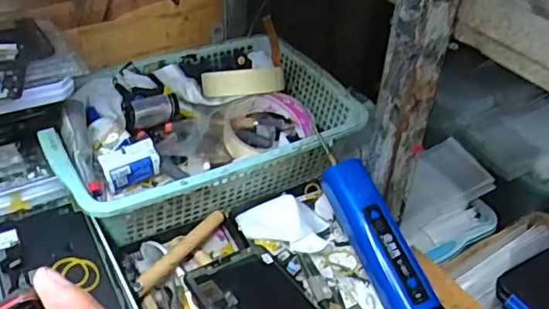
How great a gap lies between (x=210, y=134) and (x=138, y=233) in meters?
0.14

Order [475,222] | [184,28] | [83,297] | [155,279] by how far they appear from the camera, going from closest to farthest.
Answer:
1. [83,297]
2. [155,279]
3. [184,28]
4. [475,222]

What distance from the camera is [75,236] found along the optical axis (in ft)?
1.42

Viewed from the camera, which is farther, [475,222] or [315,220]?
[475,222]

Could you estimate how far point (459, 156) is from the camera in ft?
2.23

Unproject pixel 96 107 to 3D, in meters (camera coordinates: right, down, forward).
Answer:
(-0.167, -0.044, 0.526)

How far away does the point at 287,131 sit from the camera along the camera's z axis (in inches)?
21.46

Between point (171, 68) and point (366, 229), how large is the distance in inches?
9.41

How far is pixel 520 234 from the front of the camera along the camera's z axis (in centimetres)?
60.2

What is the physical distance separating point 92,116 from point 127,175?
3.45 inches

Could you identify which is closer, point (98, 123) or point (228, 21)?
point (98, 123)

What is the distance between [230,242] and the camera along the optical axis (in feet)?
1.56

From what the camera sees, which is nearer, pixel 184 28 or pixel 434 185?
pixel 184 28

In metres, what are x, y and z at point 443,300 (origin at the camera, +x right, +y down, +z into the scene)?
(0.134, 0.116, 0.447)

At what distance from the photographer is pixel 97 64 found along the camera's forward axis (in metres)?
0.54

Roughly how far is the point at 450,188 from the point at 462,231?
51mm

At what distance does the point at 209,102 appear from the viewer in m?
0.53

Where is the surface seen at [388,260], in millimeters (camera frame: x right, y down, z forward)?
(85, 79, 417)

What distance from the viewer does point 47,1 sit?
1.574ft

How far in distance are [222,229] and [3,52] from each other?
0.22 m

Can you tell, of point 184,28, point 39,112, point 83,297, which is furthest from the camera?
point 184,28

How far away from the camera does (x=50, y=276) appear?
0.22 meters

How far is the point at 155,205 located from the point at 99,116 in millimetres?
133
